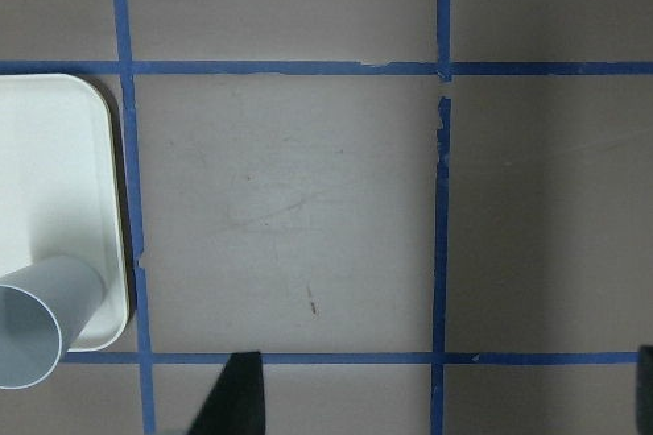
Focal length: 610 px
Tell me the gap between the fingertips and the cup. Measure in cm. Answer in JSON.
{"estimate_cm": 42}
